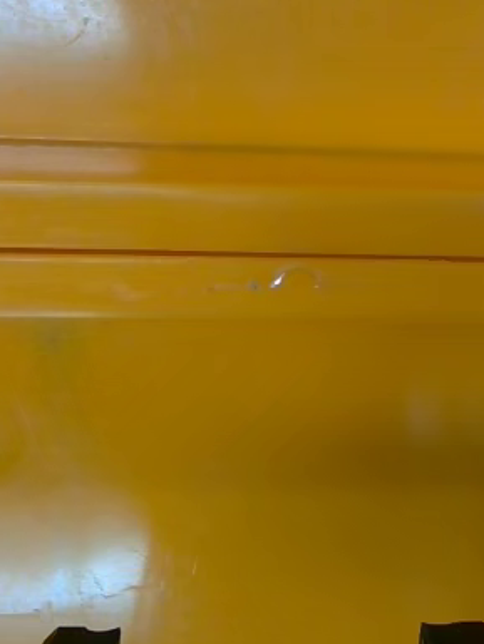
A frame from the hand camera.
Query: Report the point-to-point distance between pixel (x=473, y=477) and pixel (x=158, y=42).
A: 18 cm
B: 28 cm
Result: A: 18 cm
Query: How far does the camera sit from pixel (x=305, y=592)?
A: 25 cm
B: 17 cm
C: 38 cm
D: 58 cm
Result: A: 25 cm
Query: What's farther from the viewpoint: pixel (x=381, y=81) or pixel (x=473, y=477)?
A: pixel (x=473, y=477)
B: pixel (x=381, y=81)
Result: A: pixel (x=473, y=477)
